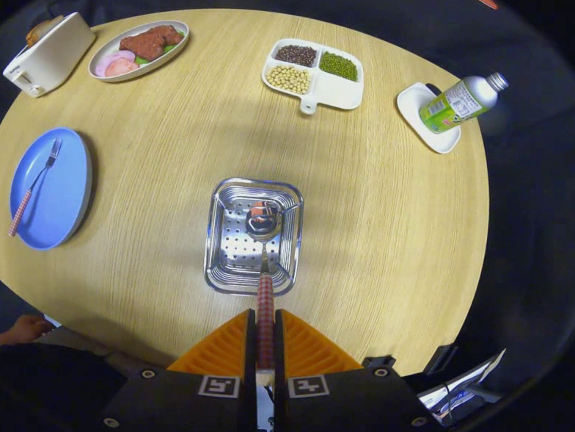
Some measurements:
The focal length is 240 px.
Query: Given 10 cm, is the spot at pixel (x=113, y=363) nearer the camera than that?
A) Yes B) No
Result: B
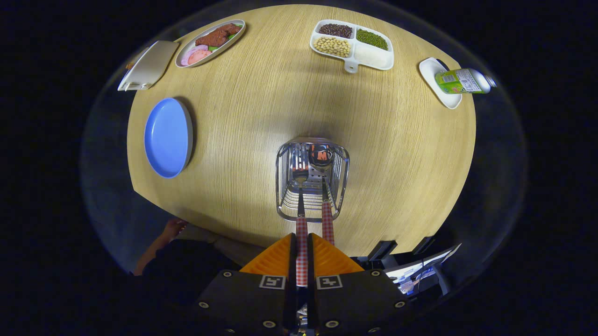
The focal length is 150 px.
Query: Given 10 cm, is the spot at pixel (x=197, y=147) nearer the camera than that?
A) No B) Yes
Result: A
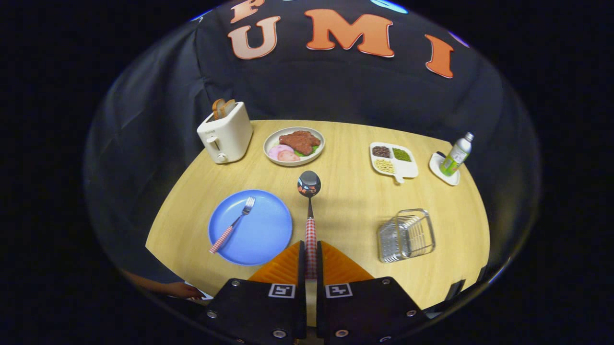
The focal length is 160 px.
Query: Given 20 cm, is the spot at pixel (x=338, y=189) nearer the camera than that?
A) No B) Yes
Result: A
